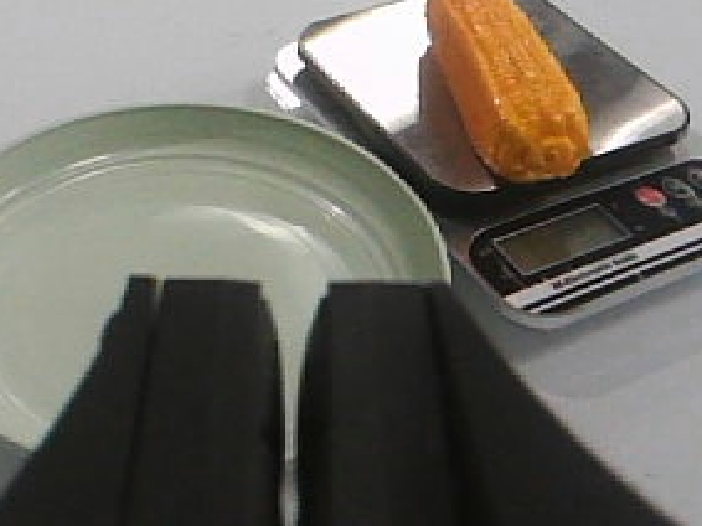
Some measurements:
The distance from the camera to the spot at (328, 303) comes out to one hundred eleven millimetres.
The distance from the camera to the spot at (405, 241) comes out to four hundred eighty-four millimetres.
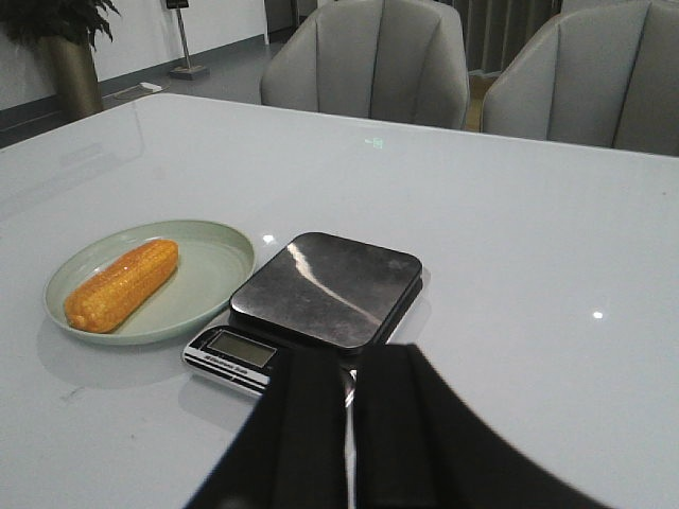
The distance from the camera to the spot at (651, 442) comes out to three hundred fifty-six millimetres.
The distance from the camera to the spot at (36, 167) comes out to eight hundred thirty-two millimetres.
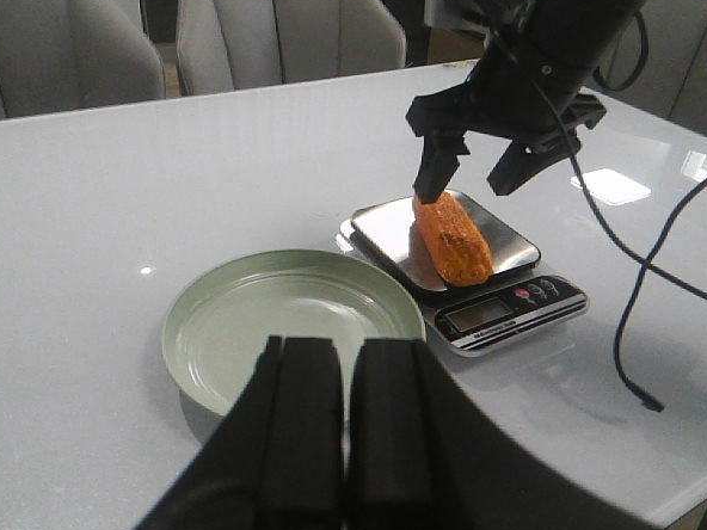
The distance from the camera to the spot at (208, 179) comes out to six hundred eighty-five millimetres.
The distance from the camera to the spot at (296, 321) comes out to four hundred eighty-five millimetres.
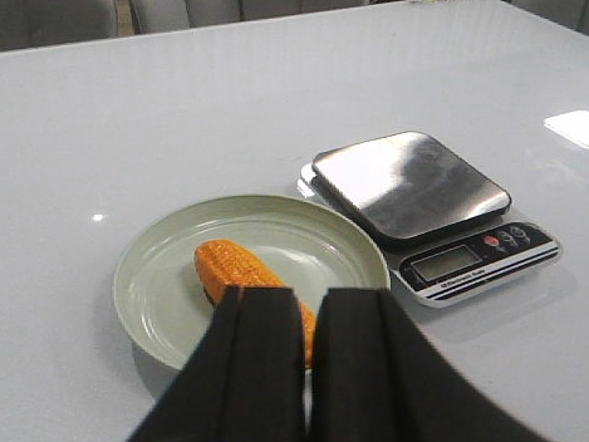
The distance from the camera to the spot at (528, 183) comes out to six hundred fourteen millimetres.
The distance from the camera to the spot at (431, 230) comes out to four hundred eighty-seven millimetres.
